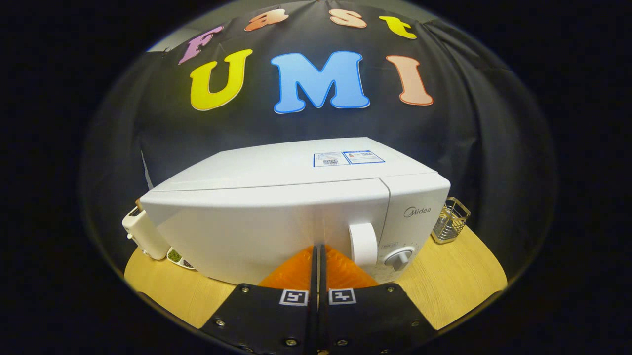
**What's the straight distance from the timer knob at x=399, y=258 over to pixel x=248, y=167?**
0.219 m

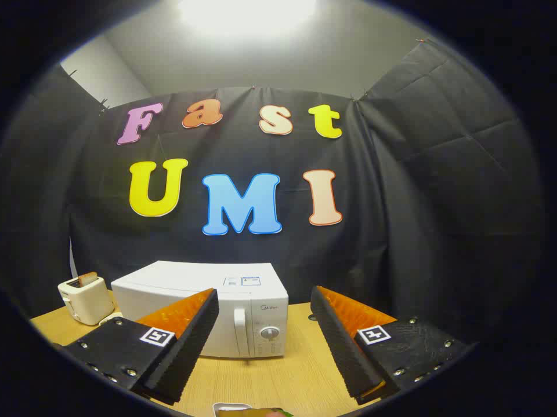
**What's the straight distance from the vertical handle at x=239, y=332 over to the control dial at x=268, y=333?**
0.062 m

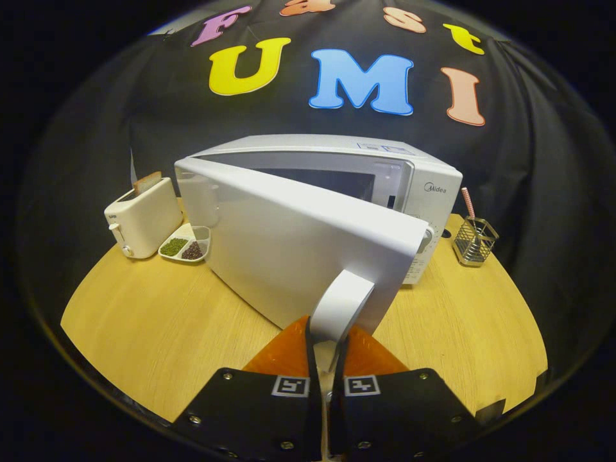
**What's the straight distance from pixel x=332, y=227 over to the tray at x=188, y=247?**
0.462 m

